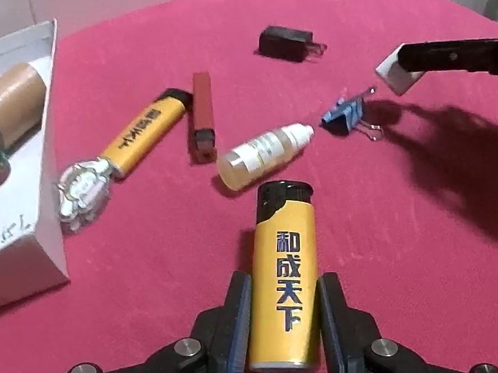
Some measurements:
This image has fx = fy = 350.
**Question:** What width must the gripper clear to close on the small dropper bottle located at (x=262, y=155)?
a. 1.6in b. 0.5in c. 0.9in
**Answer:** c

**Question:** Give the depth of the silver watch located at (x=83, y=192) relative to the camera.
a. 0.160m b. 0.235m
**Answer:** a

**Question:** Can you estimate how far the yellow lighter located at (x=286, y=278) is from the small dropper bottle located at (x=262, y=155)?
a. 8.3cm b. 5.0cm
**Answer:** a

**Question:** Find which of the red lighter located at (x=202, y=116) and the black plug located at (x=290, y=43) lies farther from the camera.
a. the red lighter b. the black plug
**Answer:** b

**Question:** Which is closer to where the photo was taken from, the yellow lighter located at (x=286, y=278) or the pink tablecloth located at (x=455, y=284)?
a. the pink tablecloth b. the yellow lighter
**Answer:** b

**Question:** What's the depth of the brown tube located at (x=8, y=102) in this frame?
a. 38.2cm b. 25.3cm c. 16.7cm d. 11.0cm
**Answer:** c

